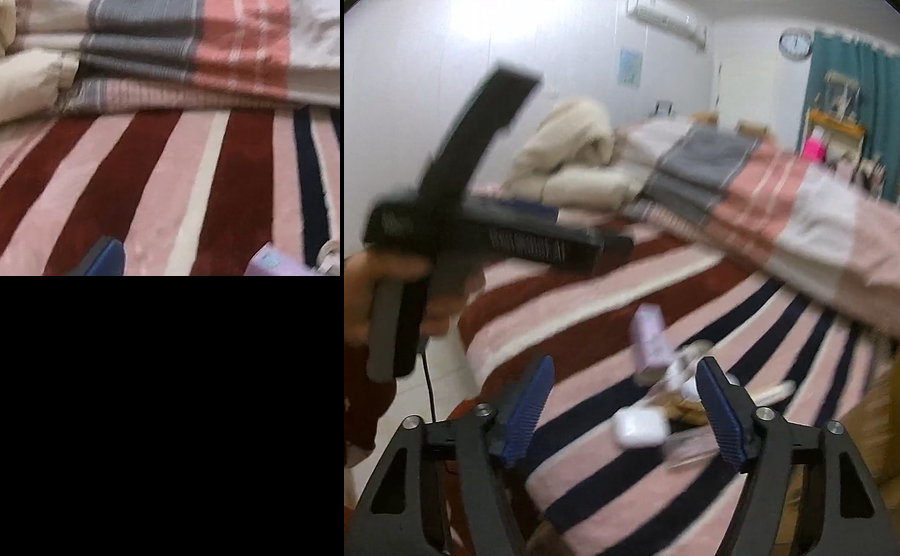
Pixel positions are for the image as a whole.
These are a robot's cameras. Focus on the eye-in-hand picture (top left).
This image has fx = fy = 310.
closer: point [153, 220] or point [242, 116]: Point [153, 220].
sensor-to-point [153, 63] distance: 50.2 cm.
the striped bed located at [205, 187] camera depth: 36.3 cm.
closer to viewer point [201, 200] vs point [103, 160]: Point [201, 200].
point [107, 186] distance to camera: 37.1 cm.
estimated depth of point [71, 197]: 35.9 cm.
